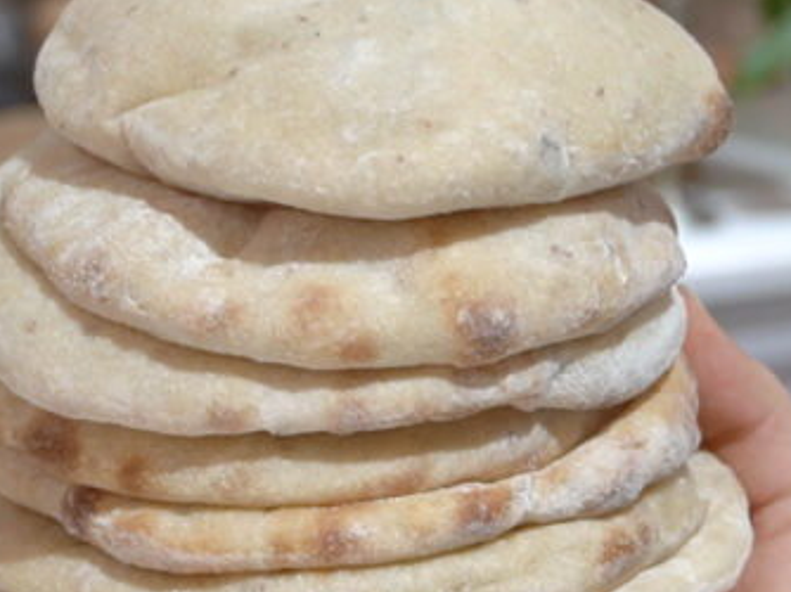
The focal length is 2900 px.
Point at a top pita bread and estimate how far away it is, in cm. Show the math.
Location: (373, 76)
Edge pixels: (41, 58), (728, 100)
Size in the image = √((728 − 41)² + (100 − 58)²) = 688 px
Actual size ≈ 13.9 cm
Distance = focal length × actual size / size in the image = 2900 × 13.9 / 688 = 58.6 cm
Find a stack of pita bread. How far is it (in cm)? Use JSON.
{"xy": [351, 389], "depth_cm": 57.2}
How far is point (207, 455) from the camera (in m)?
0.59
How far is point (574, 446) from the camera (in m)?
0.61
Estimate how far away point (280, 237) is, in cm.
58.3
